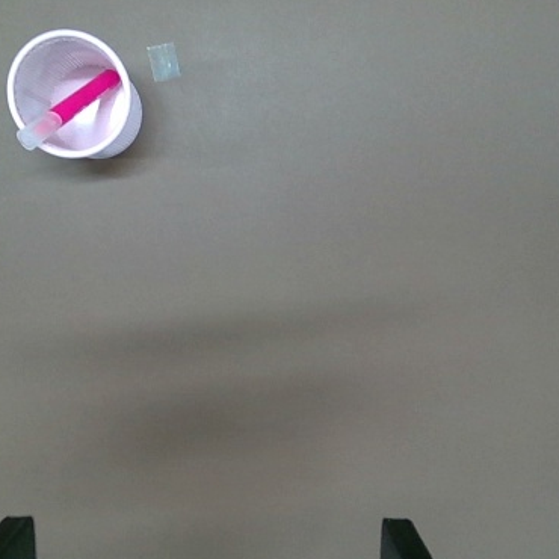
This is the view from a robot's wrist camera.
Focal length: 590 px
Point to the cup.
(x=74, y=92)
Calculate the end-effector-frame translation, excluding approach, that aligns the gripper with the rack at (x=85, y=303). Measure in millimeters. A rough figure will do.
I can't find the rack in this picture.
